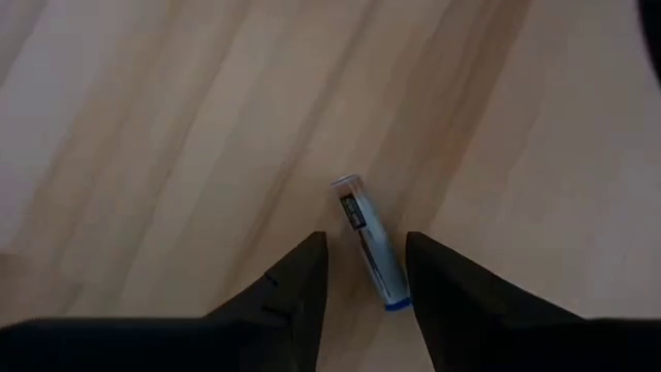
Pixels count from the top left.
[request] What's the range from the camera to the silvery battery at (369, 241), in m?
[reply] 0.099 metres.
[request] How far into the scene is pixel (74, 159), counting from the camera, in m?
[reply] 0.096 metres.
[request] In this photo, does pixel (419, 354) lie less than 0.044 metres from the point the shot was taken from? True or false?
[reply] False.
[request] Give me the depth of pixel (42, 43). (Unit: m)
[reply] 0.096 metres.
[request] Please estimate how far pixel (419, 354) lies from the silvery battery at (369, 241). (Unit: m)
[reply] 0.041 metres.
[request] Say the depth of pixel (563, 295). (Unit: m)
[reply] 0.109 metres.
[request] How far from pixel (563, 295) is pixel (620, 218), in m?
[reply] 0.033 metres.
